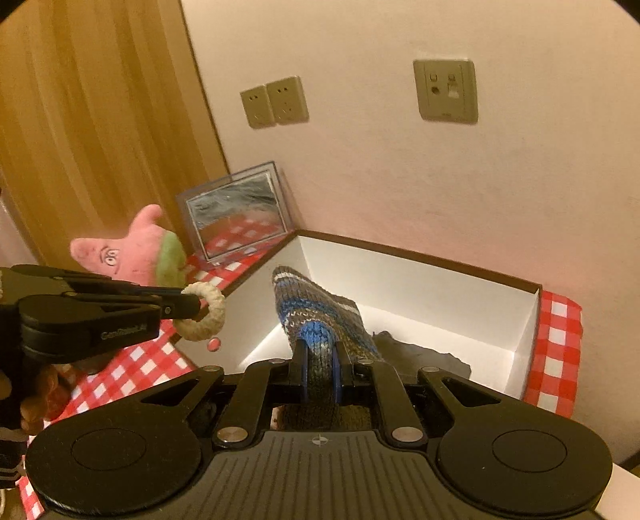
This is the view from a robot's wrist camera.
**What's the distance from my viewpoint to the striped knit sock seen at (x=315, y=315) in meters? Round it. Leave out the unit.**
0.15

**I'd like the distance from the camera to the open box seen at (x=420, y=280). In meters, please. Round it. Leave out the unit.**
0.35

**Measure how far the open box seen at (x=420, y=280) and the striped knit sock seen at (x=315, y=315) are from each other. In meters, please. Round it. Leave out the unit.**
0.23

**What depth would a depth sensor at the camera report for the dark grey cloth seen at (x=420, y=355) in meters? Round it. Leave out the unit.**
0.34

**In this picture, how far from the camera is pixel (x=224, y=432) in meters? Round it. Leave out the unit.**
0.06

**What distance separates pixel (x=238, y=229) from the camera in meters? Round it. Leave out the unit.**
0.60

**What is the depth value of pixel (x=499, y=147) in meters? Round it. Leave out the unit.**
0.32

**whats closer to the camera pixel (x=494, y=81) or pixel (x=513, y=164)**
pixel (x=494, y=81)

